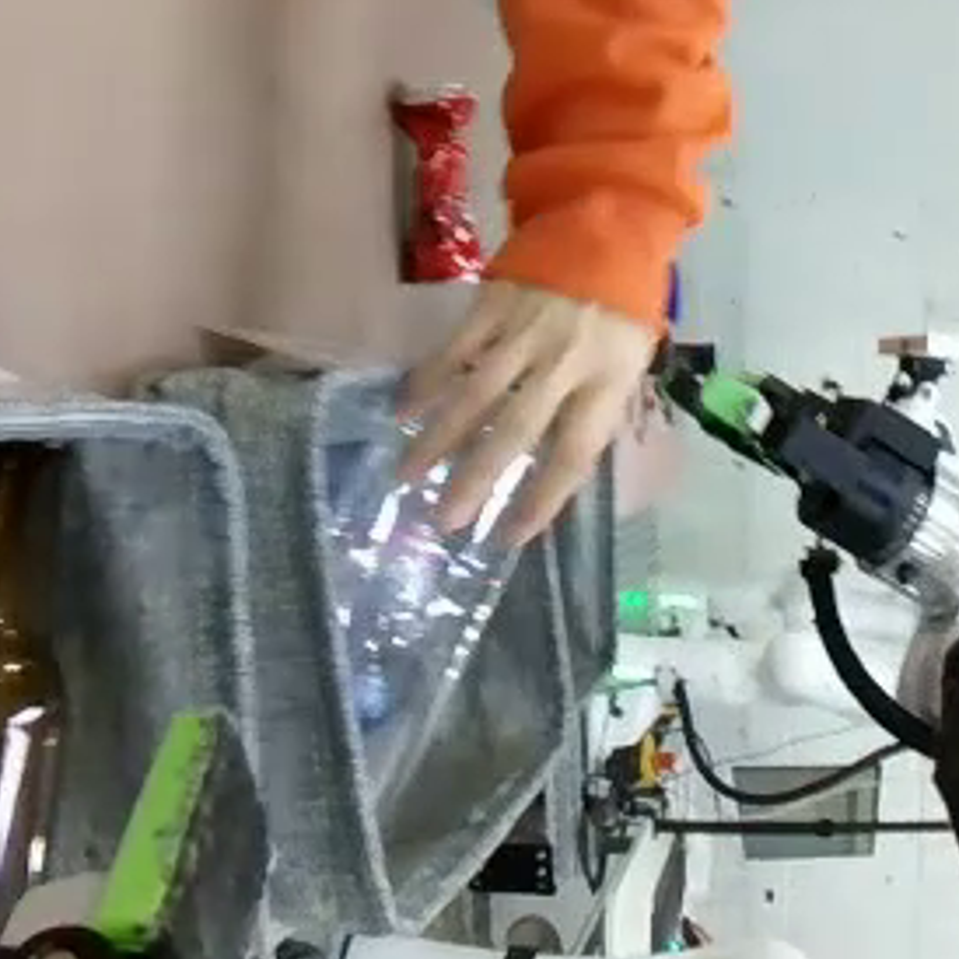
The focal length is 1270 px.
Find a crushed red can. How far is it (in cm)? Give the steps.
Position in the image: (432, 117)
Opposite edges: (431, 90), (443, 282)
Size in pixels = √((443 − 431)² + (282 − 90)²) = 192 px
Real size ≈ 11.9 cm
Depth = focal length × real size / size in pixels = 1270 × 11.9 / 192 = 78.7 cm
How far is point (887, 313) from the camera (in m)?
3.511
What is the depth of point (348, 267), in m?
0.699
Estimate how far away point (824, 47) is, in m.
3.582
